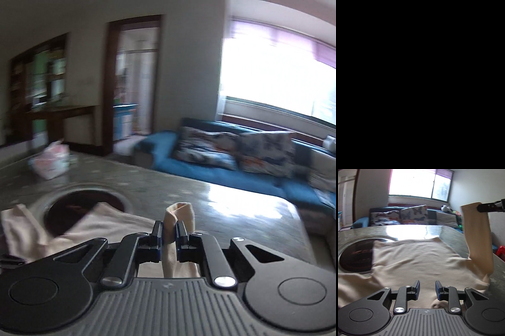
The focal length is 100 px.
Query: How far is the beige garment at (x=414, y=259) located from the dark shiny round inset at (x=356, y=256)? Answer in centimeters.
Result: 20.1 centimetres
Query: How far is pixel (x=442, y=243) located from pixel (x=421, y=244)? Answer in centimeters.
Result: 9.4 centimetres
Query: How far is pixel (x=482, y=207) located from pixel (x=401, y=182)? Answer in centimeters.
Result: 300.2 centimetres
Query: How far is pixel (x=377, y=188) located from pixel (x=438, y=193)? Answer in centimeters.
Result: 203.8 centimetres
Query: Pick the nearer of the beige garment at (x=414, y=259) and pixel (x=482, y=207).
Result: pixel (x=482, y=207)
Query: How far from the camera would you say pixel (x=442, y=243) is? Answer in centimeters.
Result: 40.3 centimetres
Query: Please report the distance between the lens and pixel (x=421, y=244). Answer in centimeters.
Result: 38.5 centimetres
